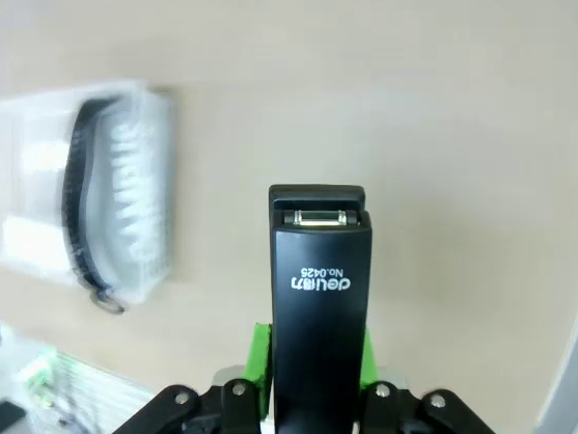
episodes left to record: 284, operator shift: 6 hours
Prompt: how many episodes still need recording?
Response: 284 episodes

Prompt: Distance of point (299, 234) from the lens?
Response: About 10.2 cm

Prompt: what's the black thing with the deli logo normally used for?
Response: fastening sheets of paper together

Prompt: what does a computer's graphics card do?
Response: it handles the calculations for drawing images and video on the screen.

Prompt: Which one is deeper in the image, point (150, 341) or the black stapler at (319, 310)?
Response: Point (150, 341)

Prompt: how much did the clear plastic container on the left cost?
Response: can't tell from the photo

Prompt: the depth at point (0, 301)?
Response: About 51.9 cm

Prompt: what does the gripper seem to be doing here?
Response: it seems to be gripping a black stapler to pick it up or move it.

